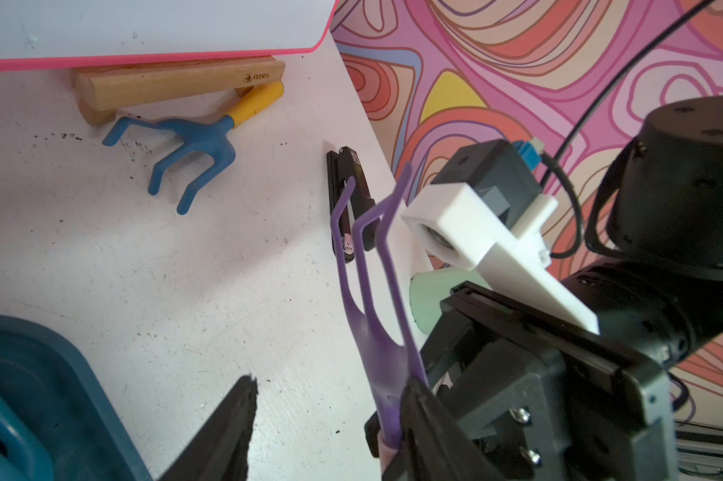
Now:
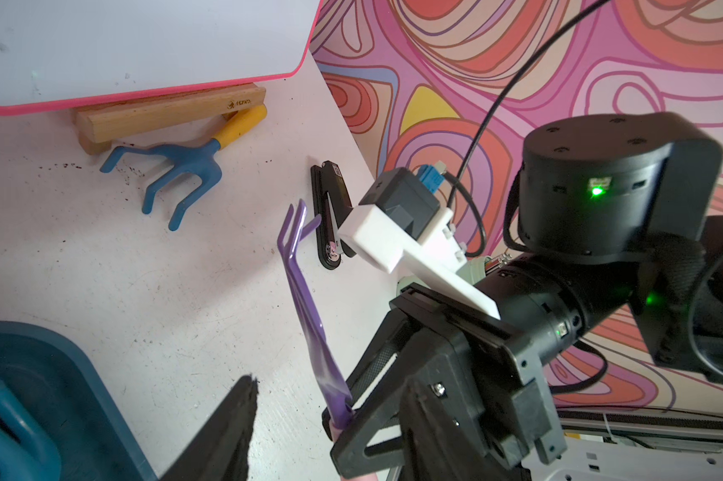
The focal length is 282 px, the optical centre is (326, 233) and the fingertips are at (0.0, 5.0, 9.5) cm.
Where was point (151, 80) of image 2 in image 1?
[161, 43]
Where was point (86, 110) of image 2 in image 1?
[87, 72]
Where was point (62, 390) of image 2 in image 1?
[55, 386]
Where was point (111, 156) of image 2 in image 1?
[115, 128]
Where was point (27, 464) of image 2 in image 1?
[12, 479]
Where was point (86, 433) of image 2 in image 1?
[83, 435]
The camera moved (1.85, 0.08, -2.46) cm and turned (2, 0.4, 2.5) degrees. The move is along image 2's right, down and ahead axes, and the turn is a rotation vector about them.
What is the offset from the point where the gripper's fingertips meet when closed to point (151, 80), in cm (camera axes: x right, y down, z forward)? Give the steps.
Same point in image 1: (161, 43)
Lens distortion: small
With the camera's turn undone = (161, 43) rotated by (-2, -0.4, -2.5) degrees = (154, 63)
Shift in y = 63 − 80 = -17 px
Pixels from centre = 63 − 233 = -170 px
Depth = (focal length × move down − pixels from centre × move ahead) / shift = (282 × 0.08 − (-170) × (-2.46)) / (-17) = (22.56 − 418.2) / (-17) = -395.64 / (-17) = 23.3 cm
Right of the camera ≈ -14.7 cm
Down from the camera ≈ -11.9 cm
From the fingertips = (right, down, depth) − fingertips = (-14.7, -11.9, 23.3) − (0.0, 5.0, 9.5) = (-14.7, -16.9, 13.8) cm
Between the fingers? no
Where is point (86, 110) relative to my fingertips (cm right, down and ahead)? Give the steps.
Same point in image 1: (87, 72)
Lens distortion: small
With the camera's turn undone = (87, 72) rotated by (-2, -0.4, -2.5) degrees = (82, 94)
Shift in y = 94 − 110 = -16 px
Pixels from centre = 94 − 233 = -139 px
Depth = (focal length × move down − pixels from centre × move ahead) / shift = (282 × 0.08 − (-139) × (-2.46)) / (-16) = (22.56 − 341.94) / (-16) = -319.38 / (-16) = 20.0 cm
Right of the camera ≈ -17.2 cm
Down from the camera ≈ -8.1 cm
From the fingertips = (right, down, depth) − fingertips = (-17.2, -8.1, 20.0) − (0.0, 5.0, 9.5) = (-17.2, -13.1, 10.5) cm
Between the fingers? no
